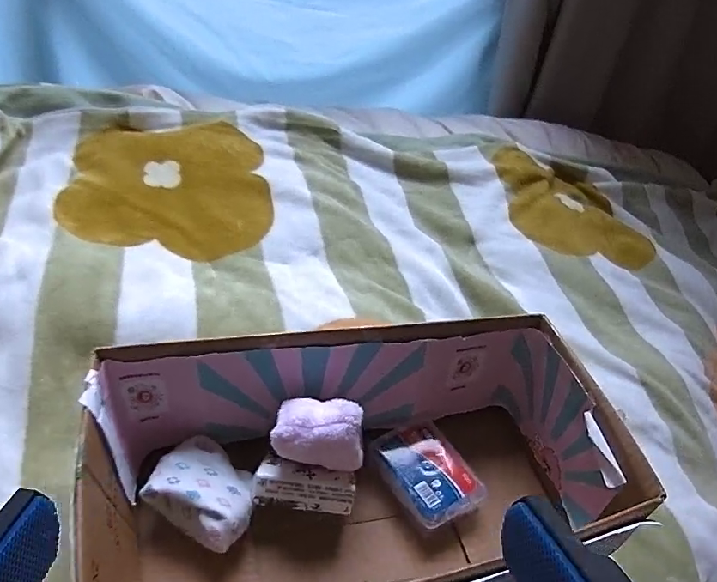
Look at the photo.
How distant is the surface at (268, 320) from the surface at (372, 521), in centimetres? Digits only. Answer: 21.2
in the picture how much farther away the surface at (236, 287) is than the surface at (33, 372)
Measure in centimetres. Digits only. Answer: 13.7
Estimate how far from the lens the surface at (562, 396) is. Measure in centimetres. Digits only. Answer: 35.3
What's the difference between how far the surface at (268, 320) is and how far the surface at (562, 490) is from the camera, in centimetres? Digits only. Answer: 12.7
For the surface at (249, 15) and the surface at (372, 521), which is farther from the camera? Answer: surface at (249, 15)
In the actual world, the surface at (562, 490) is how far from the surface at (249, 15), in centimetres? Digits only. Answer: 92.0
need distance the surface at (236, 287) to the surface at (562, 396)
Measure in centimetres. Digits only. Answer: 31.0
